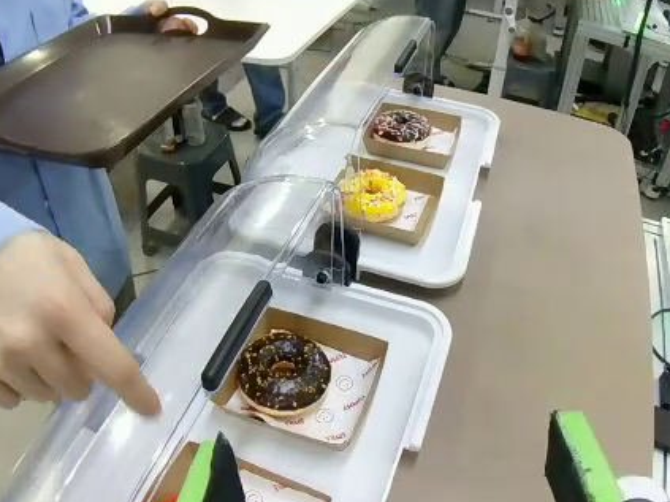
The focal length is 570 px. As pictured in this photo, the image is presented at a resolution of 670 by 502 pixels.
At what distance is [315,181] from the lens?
53.0cm

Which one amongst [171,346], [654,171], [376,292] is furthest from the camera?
[654,171]

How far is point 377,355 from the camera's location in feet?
1.933

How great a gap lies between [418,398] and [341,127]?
29.0 centimetres

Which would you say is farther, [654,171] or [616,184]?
[654,171]

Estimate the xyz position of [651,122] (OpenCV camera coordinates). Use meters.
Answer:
(1.628, -0.672, 2.609)

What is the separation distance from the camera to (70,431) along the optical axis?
36.5 centimetres

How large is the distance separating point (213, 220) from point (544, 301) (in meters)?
0.413

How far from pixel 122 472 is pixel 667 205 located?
8.699 feet

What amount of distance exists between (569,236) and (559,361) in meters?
0.227

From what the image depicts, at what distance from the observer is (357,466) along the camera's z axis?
50.9cm

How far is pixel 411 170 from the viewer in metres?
0.804

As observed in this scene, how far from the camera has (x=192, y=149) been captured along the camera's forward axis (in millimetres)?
1753

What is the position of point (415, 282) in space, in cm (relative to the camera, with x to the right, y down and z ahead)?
(9.3, 3.6, 65.7)

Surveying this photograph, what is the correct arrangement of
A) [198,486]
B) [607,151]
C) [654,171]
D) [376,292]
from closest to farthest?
[198,486]
[376,292]
[607,151]
[654,171]

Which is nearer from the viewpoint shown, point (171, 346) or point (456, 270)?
point (171, 346)

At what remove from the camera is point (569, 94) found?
233.6cm

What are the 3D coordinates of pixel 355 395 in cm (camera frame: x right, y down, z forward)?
(2.0, 14.4, 56.2)

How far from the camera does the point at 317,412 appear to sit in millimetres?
545

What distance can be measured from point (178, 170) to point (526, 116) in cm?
110.3

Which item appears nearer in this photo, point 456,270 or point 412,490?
point 412,490

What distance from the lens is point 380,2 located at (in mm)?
3353

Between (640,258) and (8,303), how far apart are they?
765mm
